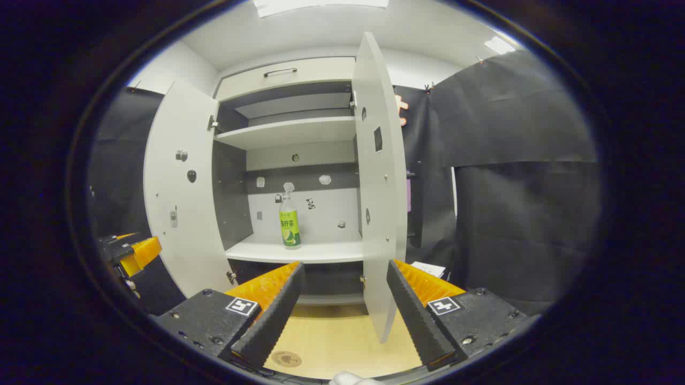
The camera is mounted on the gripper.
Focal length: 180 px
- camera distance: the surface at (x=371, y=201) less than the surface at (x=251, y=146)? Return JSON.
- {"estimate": true}
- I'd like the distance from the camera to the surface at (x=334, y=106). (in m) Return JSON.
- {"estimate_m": 0.628}
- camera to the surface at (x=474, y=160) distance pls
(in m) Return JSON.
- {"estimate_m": 0.667}
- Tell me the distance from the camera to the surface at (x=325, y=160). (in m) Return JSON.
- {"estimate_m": 0.682}
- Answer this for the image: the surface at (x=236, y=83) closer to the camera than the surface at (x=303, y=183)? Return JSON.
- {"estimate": true}
